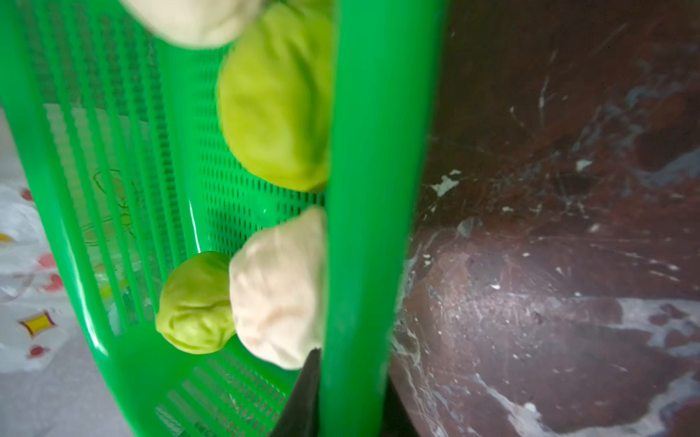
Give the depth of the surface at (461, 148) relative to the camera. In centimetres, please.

12.0

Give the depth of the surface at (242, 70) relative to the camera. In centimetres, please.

10.0

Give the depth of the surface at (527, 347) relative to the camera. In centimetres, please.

12.6

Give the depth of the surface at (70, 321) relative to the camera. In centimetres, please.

52.5

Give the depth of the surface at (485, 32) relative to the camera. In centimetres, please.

10.5

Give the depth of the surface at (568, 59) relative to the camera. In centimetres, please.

9.4

